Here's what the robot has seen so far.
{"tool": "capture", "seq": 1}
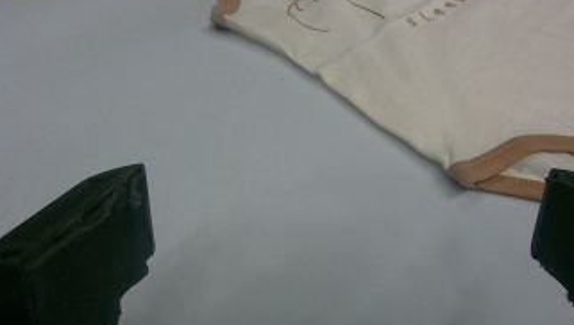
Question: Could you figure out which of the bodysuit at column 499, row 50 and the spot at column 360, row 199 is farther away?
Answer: The bodysuit at column 499, row 50

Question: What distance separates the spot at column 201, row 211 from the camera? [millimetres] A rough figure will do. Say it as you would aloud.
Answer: One hundred sixty-seven millimetres

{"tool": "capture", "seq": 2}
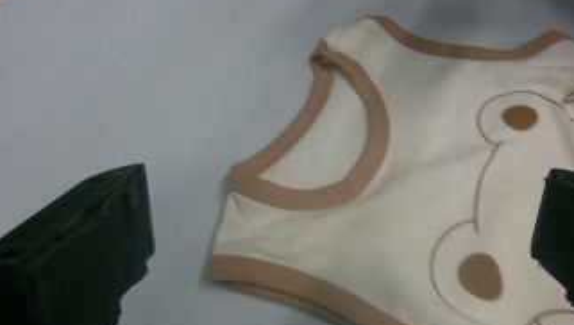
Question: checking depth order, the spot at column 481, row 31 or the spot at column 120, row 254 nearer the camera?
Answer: The spot at column 120, row 254

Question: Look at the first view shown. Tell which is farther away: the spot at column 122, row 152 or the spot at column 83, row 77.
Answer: The spot at column 83, row 77

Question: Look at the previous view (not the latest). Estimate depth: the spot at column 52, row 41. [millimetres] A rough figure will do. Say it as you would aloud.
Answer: Two hundred seventy-one millimetres

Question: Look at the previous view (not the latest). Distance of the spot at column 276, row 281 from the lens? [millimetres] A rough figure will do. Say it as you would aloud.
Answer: One hundred forty-four millimetres

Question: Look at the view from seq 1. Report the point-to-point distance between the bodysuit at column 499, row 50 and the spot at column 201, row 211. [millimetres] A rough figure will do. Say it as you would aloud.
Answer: Two hundred four millimetres

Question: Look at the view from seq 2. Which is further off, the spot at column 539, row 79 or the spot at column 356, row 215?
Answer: The spot at column 539, row 79

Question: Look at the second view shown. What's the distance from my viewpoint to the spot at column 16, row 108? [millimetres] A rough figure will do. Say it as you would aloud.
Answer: Two hundred thirty-eight millimetres

